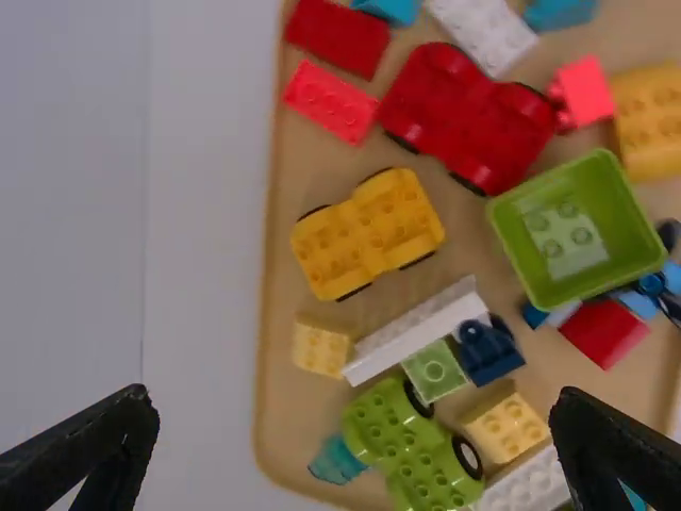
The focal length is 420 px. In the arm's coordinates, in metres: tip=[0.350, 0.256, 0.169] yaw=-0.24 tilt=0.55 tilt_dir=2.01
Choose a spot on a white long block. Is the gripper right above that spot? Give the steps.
White long block: at (415, 329)
Spot straight below the gripper: (446, 311)
Error right in the image ≈ -0.018 m
Error up in the image ≈ -0.013 m
Image right, in the arm's axes = (cos(yaw), sin(yaw)) = (cos(-0.24), sin(-0.24)) = (0.971, -0.238)
Image up, in the arm's axes = (-sin(yaw), cos(yaw)) = (0.238, 0.971)
Move = error right · image right + error up · image up = -0.018 · (0.971, -0.238) + (-0.013) · (0.238, 0.971) = (-0.021, -0.008) m
New position = tip + move = (0.350, 0.256) + (-0.021, -0.008) = (0.329, 0.248) m
Distance to move = √((-0.021)² + (-0.008)²) = 0.022 m
Lined up (within 0.02 m)? 0.022 ≥ 0.02, so no
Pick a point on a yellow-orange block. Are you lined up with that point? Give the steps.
Yellow-orange block: at (649, 118)
Spot straight below the gripper: (446, 311)
Error right in the image ≈ 0.101 m
Error up in the image ≈ 0.103 m
Image right, in the arm's axes = (cos(yaw), sin(yaw)) = (cos(-0.24), sin(-0.24)) = (0.971, -0.238)
Image up, in the arm's axes = (-sin(yaw), cos(yaw)) = (0.238, 0.971)
Move = error right · image right + error up · image up = 0.101 · (0.971, -0.238) + 0.103 · (0.238, 0.971) = (0.123, 0.076) m
New position = tip + move = (0.350, 0.256) + (0.123, 0.076) = (0.473, 0.332) m
Distance to move = √(0.123² + 0.076²) = 0.145 m
Lined up (within 0.02 m)? 0.145 ≥ 0.02, so no
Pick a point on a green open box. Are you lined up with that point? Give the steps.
Green open box: at (575, 228)
Spot straight below the gripper: (446, 311)
Error right in the image ≈ 0.066 m
Error up in the image ≈ 0.046 m
Image right, in the arm's axes = (cos(yaw), sin(yaw)) = (cos(-0.24), sin(-0.24)) = (0.971, -0.238)
Image up, in the arm's axes = (-sin(yaw), cos(yaw)) = (0.238, 0.971)
Move = error right · image right + error up · image up = 0.066 · (0.971, -0.238) + 0.046 · (0.238, 0.971) = (0.075, 0.029) m
New position = tip + move = (0.350, 0.256) + (0.075, 0.029) = (0.425, 0.285) m
Distance to move = √(0.075² + 0.029²) = 0.080 m
Lined up (within 0.02 m)? 0.080 ≥ 0.02, so no
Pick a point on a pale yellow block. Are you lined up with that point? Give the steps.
Pale yellow block: at (320, 346)
Spot straight below the gripper: (446, 311)
Error right in the image ≈ -0.089 m
Error up in the image ≈ -0.033 m
Image right, in the arm's axes = (cos(yaw), sin(yaw)) = (cos(-0.24), sin(-0.24)) = (0.971, -0.238)
Image up, in the arm's axes = (-sin(yaw), cos(yaw)) = (0.238, 0.971)
Move = error right · image right + error up · image up = -0.089 · (0.971, -0.238) + (-0.033) · (0.238, 0.971) = (-0.094, -0.011) m
New position = tip + move = (0.350, 0.256) + (-0.094, -0.011) = (0.256, 0.245) m
Distance to move = √((-0.094)² + (-0.011)²) = 0.095 m
Lined up (within 0.02 m)? 0.095 ≥ 0.02, so no
